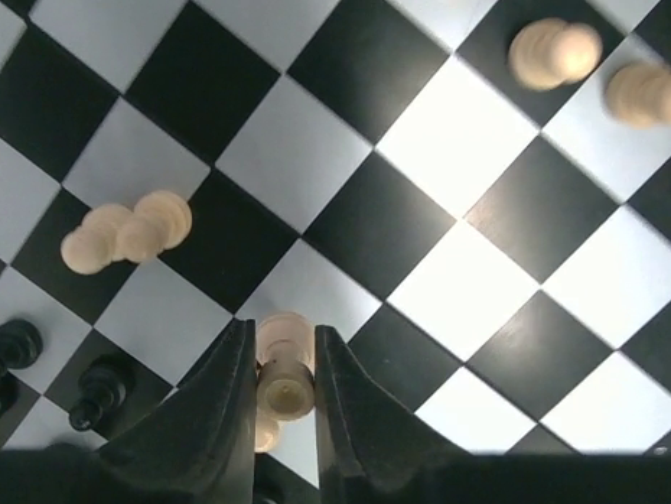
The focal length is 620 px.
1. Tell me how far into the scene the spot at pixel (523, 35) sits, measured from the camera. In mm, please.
159
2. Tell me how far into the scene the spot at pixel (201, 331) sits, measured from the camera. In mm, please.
189
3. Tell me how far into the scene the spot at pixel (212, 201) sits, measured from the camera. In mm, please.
177
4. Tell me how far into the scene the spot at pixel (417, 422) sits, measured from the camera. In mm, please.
88
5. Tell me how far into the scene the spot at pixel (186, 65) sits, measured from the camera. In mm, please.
166
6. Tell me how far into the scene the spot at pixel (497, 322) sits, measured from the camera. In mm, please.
187
